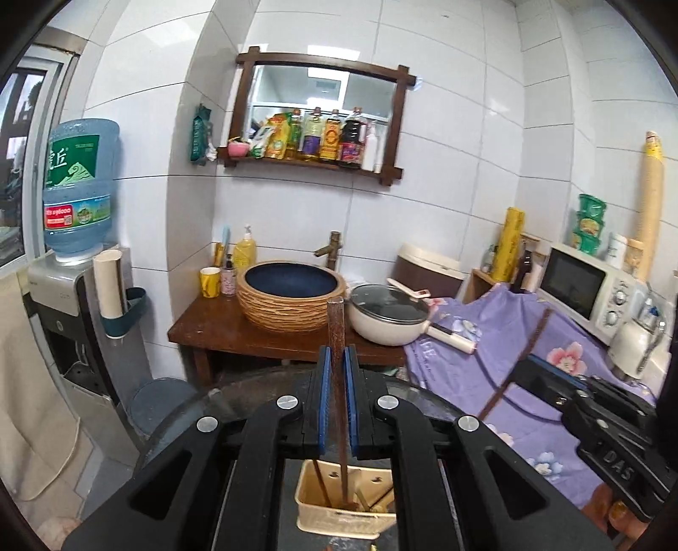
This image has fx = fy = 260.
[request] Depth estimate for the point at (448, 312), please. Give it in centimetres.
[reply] 87.7 centimetres
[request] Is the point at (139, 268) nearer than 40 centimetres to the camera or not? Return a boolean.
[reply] False
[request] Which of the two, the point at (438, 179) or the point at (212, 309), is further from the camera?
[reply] The point at (438, 179)
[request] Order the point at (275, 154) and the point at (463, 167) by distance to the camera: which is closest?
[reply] The point at (275, 154)
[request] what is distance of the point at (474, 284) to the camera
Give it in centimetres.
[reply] 123.2 centimetres
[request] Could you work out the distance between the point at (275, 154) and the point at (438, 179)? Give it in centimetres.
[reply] 72.4 centimetres
